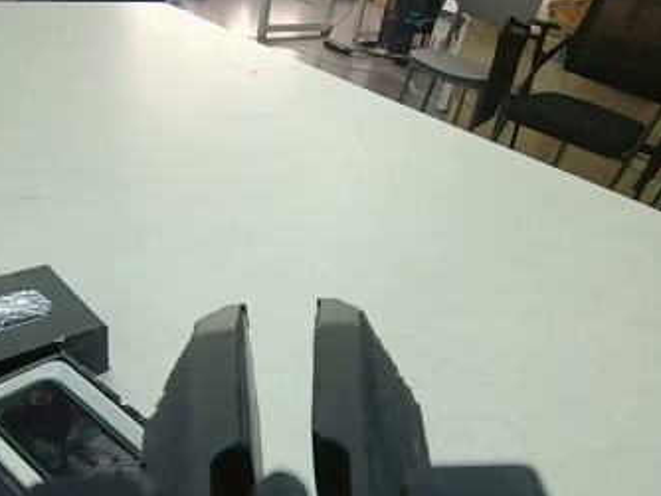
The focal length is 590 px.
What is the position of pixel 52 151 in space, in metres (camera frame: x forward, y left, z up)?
(0.439, 0.205, 0.071)

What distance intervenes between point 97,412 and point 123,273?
12.9cm

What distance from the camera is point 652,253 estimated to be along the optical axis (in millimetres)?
507

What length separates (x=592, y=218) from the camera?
1.807ft

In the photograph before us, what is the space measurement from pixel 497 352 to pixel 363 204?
18.1 cm

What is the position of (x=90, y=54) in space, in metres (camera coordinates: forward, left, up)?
(0.661, 0.260, 0.207)

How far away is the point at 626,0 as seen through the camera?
3.164 metres

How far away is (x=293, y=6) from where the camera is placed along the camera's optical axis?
4.976m

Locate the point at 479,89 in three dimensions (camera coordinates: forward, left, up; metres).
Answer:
(2.992, -0.703, 0.735)

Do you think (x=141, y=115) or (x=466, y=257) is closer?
(x=466, y=257)

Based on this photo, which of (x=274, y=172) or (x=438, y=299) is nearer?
(x=438, y=299)

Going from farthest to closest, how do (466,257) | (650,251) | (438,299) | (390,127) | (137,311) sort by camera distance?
(390,127) → (650,251) → (466,257) → (438,299) → (137,311)

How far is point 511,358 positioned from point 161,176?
0.275m

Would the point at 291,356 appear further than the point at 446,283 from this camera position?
No

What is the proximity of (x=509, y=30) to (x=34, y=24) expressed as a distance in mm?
2548

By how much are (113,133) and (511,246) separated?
328 mm

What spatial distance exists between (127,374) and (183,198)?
18.6cm

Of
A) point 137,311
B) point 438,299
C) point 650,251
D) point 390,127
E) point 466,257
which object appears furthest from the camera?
point 390,127

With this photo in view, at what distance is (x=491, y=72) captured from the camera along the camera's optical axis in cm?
295.1

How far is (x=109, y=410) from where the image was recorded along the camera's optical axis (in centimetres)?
20.8

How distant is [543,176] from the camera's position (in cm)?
62.0

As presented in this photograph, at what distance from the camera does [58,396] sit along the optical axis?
8.15 inches

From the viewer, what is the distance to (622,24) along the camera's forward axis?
3.137 m
